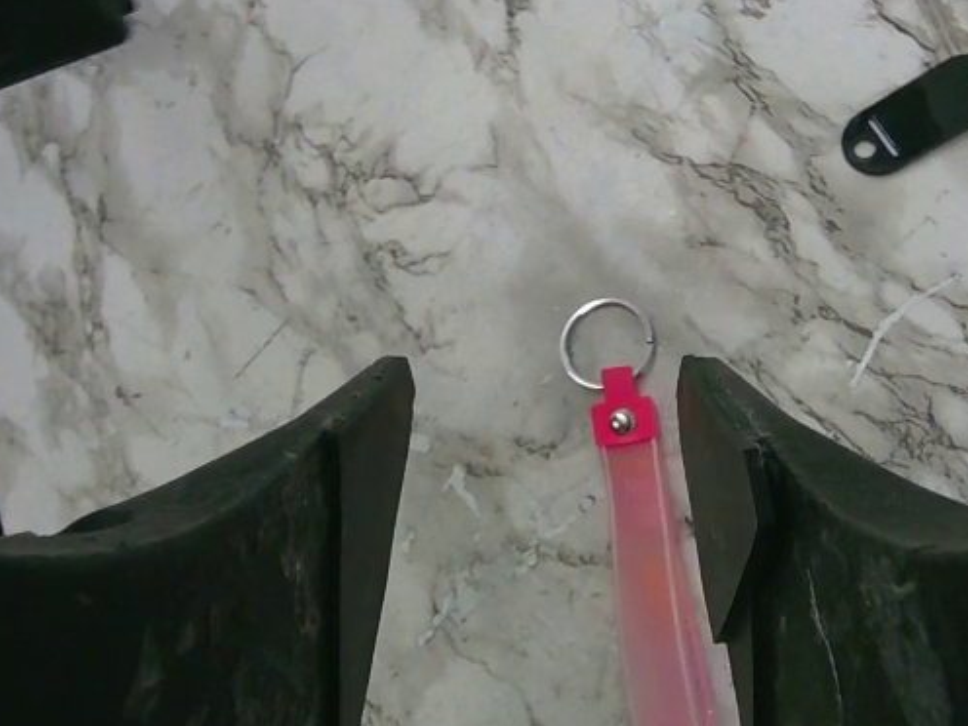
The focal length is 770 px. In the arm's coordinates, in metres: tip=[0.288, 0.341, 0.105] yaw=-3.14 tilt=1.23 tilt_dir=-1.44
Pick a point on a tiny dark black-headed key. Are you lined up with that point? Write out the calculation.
Tiny dark black-headed key: at (951, 98)
Spot straight below the gripper: (650, 425)
Offset right in the picture ≈ 0.094 m
Offset up in the picture ≈ 0.089 m
Picture right, in the arm's axes = (cos(yaw), sin(yaw)) = (cos(-3.14), sin(-3.14)) = (-1.000, -0.002)
Picture up, in the arm's axes = (-sin(yaw), cos(yaw)) = (0.002, -1.000)
Move = offset right × picture right + offset up × picture up = 0.094 × (-1.000, -0.002) + 0.089 × (0.002, -1.000) = (-0.094, -0.089) m
Goal = tip + move = (0.288, 0.341) + (-0.094, -0.089) = (0.194, 0.252) m
Distance to move = √((-0.094)² + (-0.089)²) = 0.129 m
Lined up (within 0.02 m)? 0.129 ≥ 0.02, so no
